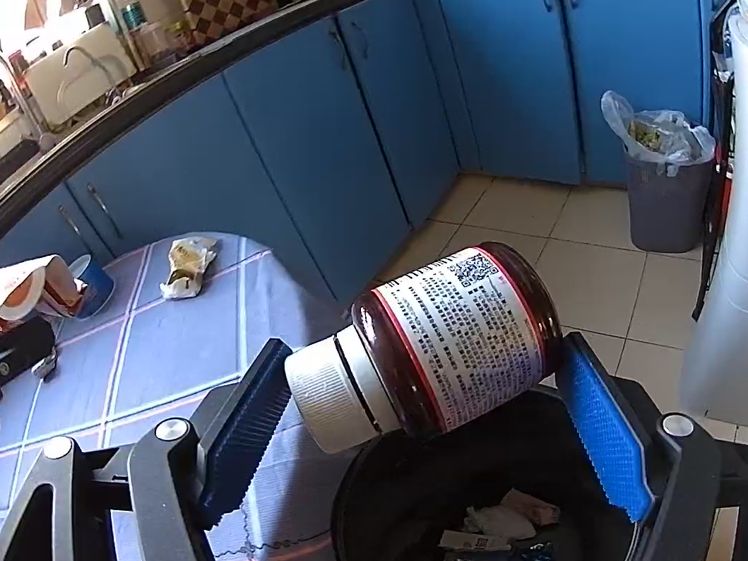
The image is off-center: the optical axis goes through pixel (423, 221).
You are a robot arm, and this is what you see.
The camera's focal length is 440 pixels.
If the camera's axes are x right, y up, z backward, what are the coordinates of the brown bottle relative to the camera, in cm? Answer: (0.7, -2.6, -9.7)
